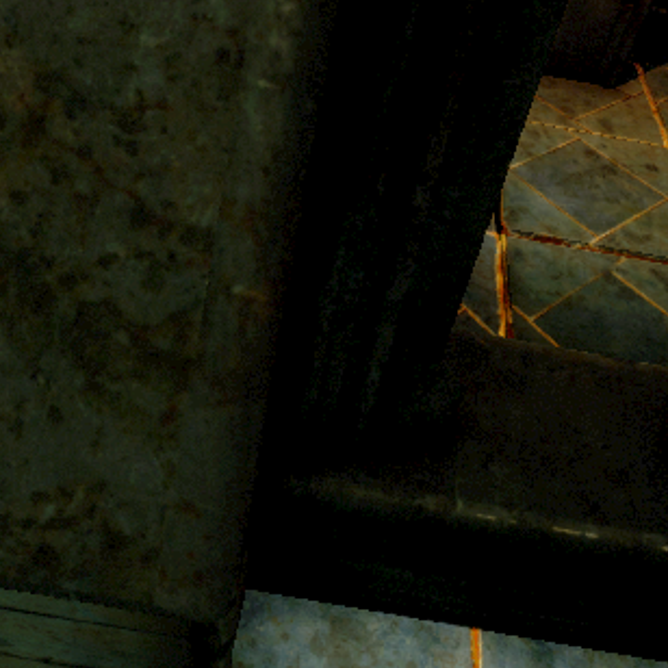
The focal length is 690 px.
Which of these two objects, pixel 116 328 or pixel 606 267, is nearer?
pixel 116 328

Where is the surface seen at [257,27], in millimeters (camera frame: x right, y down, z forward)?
(-70, -284, 604)

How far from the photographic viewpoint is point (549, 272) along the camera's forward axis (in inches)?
125

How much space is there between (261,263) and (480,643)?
247 cm

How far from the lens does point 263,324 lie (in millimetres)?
686

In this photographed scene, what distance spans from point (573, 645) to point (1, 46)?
285cm

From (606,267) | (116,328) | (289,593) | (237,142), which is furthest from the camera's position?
(606,267)

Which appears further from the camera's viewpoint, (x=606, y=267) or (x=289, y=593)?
(x=606, y=267)

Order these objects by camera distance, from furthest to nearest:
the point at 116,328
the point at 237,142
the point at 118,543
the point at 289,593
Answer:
the point at 289,593
the point at 118,543
the point at 116,328
the point at 237,142

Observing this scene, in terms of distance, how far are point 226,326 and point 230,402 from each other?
0.25 feet

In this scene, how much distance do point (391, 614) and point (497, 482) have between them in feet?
2.95

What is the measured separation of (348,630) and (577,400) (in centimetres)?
119

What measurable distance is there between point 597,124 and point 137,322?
410 cm

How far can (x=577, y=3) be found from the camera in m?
4.03

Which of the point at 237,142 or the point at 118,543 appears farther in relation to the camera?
the point at 118,543

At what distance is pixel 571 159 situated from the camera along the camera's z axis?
12.5 ft

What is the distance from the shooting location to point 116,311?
0.67 metres

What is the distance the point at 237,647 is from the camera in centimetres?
266

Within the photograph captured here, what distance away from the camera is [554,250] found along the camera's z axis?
3287 millimetres

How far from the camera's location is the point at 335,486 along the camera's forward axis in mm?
2095

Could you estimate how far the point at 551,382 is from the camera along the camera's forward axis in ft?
7.93

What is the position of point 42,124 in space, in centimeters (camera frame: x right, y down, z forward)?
(-27, -20, 63)

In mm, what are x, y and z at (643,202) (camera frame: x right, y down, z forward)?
(1673, -723, 3612)
